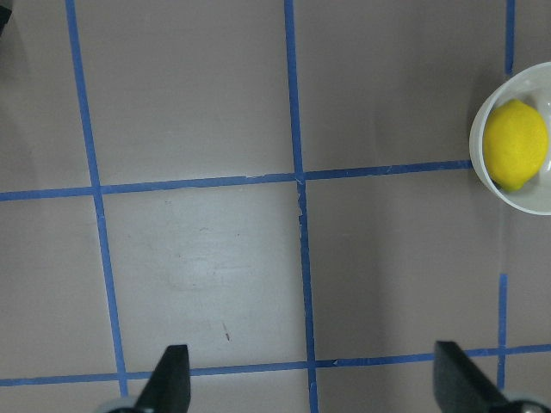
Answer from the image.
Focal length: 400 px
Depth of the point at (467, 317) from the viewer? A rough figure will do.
50 centimeters
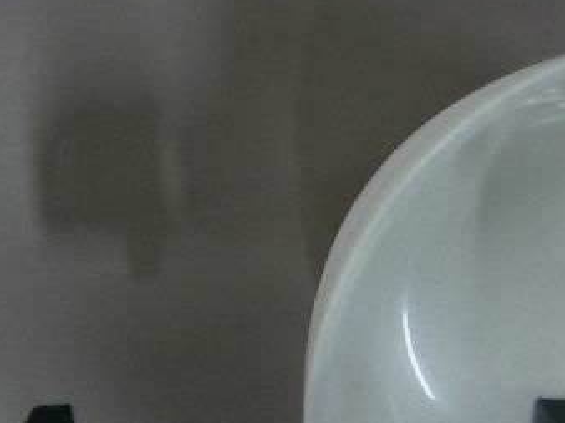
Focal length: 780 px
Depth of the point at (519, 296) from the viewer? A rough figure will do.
22 centimeters
